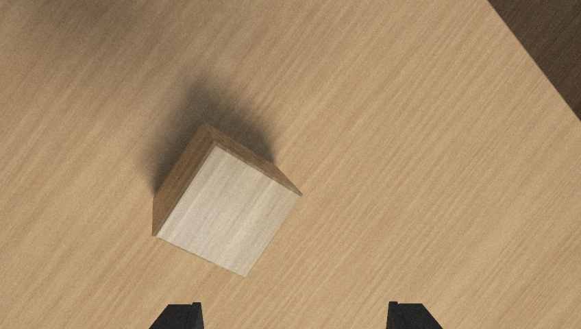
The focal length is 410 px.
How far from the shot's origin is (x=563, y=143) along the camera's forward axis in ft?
0.92

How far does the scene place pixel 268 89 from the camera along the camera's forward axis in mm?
209

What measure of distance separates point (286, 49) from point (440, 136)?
0.11 metres

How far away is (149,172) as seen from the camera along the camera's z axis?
203mm

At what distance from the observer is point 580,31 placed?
1.36 m

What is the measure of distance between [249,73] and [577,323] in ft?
1.14

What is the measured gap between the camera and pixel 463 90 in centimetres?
24.5

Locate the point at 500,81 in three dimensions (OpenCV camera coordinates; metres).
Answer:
(0.129, -0.051, 0.251)

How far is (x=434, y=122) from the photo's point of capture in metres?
0.24

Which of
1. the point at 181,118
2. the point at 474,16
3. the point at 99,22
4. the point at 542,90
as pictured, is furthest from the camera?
the point at 542,90

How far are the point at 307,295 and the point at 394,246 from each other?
64 mm

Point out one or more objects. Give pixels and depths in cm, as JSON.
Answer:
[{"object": "block", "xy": [222, 202], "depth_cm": 16.9}]

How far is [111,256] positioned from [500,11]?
136.9 cm

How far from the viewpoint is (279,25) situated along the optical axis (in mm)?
202

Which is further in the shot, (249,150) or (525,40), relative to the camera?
(525,40)

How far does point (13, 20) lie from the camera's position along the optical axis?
0.17m

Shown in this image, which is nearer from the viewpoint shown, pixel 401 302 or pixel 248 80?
pixel 248 80

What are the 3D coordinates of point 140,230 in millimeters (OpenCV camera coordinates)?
(-77, 34, 210)
